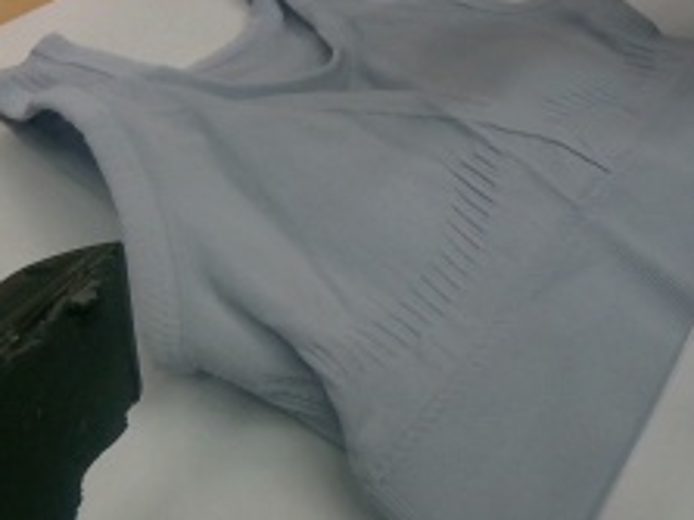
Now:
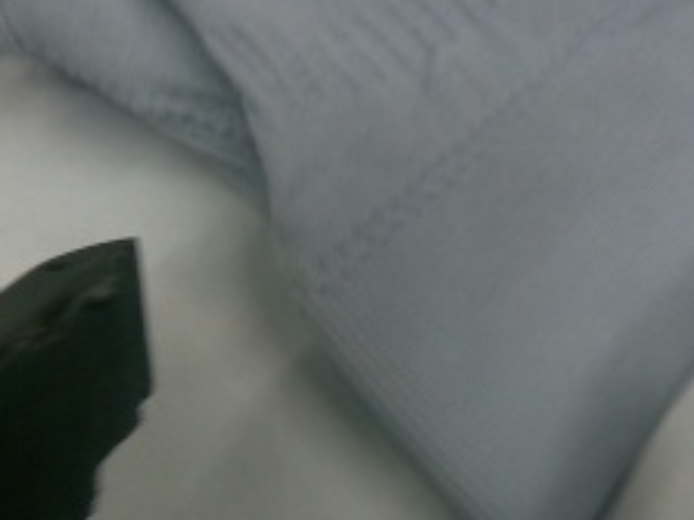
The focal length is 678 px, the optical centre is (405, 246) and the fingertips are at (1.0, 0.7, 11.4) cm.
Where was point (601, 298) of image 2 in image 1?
[539, 464]
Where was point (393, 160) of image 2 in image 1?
[408, 402]
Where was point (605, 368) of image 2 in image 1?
[548, 506]
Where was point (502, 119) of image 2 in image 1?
[464, 369]
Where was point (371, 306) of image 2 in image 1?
[406, 487]
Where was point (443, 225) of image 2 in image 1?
[442, 435]
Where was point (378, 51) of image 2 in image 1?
[390, 340]
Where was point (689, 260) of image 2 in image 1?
[587, 434]
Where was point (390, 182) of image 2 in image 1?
[408, 414]
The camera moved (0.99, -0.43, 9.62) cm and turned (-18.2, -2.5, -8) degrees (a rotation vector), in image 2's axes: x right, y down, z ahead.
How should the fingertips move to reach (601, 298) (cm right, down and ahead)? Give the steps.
Match in image 1: (539, 464)
Lens distortion: small
With the camera's turn undone = (539, 464) rotated by (18.2, 2.5, 8) degrees = (547, 261)
Shift in x = 547 - 601 = -54 px
Pixels from centre = 547 - 405 = 142 px
Depth = (focal length * move right - pixels from centre * move ahead) / shift = (678 * 0.99 - 142 * 9.62) / (-54) = (671.22 - 1366.04) / (-54) = -694.82 / (-54) = 12.9 cm
Right of the camera = (x - centre x) * depth / focal length = (601 - 405) * 12.9 / 678 = 3.7 cm
Down from the camera = (y - centre y) * depth / focal length = (298 - 246) * 12.9 / 678 = 1.0 cm
From the fingertips = (right, down, depth) - fingertips = (3.7, 1.0, 12.9) - (1.0, 0.7, 11.4) = (2.7, 0.3, 1.5) cm
Would closing now pinch that exact spot? maybe
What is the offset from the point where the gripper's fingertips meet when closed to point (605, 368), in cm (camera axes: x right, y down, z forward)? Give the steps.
Match in image 1: (548, 506)
Lens distortion: small
With the camera's turn undone = (548, 506) rotated by (18.2, 2.5, 8) degrees = (547, 299)
Shift in y = 299 - 368 = -69 px
Pixels from centre = 299 - 246 = 53 px
Depth = (focal length * move down - pixels from centre * move ahead) / shift = (678 * (-0.43) - 53 * 9.62) / (-69) = (-291.54 - 509.86) / (-69) = -801.4 / (-69) = 11.6 cm
Right of the camera = (x - centre x) * depth / focal length = (605 - 405) * 11.6 / 678 = 3.4 cm
Down from the camera = (y - centre y) * depth / focal length = (368 - 246) * 11.6 / 678 = 2.1 cm
From the fingertips = (right, down, depth) - fingertips = (3.4, 2.1, 11.6) - (1.0, 0.7, 11.4) = (2.4, 1.4, 0.2) cm
Would closing now pinch that exact spot? maybe
